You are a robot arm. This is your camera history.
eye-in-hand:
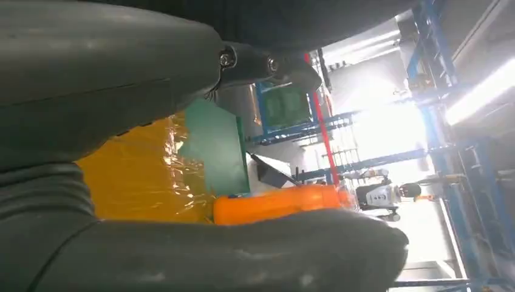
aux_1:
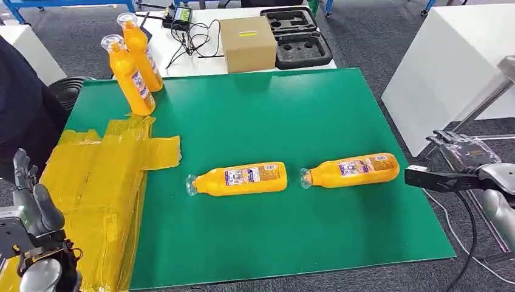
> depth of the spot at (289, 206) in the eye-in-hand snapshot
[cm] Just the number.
52.5
